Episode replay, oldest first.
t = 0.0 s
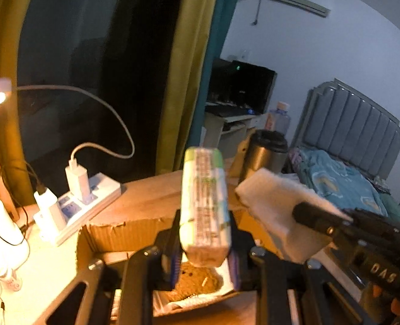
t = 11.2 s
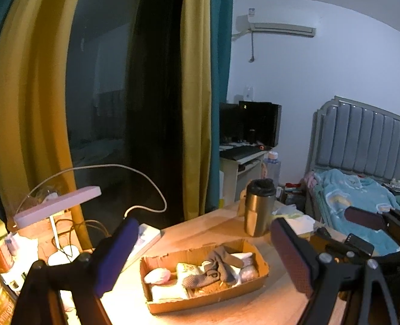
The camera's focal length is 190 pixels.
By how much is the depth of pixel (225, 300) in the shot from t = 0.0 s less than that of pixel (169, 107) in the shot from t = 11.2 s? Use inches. 34.4 in
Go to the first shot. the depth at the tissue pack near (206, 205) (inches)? about 3.5 in
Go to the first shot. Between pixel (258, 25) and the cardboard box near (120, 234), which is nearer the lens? the cardboard box near (120, 234)
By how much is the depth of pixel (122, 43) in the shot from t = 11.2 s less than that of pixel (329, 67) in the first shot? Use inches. 23.9 in
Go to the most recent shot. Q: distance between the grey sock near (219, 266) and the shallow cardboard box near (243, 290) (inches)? about 3.0 in
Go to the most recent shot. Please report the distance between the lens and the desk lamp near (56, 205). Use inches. about 7.4 in
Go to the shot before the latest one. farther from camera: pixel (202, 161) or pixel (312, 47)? pixel (312, 47)
